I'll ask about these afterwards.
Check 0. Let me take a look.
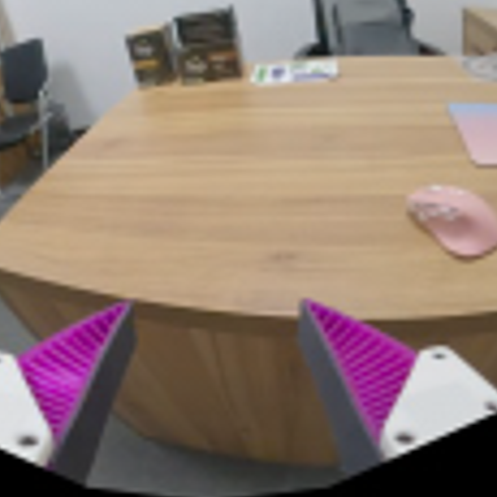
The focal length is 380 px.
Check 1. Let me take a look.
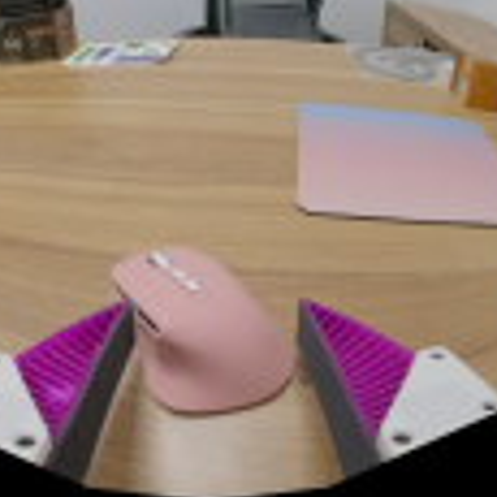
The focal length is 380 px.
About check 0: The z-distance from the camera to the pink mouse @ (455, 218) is 353 mm.
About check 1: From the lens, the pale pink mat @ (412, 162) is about 361 mm away.
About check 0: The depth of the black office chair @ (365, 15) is 1216 mm.
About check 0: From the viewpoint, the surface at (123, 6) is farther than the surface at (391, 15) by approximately 557 mm.
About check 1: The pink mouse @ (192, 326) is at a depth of 187 mm.
